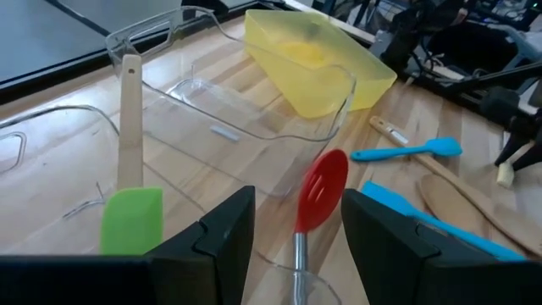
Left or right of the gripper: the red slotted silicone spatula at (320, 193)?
right
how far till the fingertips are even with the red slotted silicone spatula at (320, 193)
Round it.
18 centimeters
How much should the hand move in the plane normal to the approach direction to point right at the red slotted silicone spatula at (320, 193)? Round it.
4 centimeters to the right, 9 centimeters down
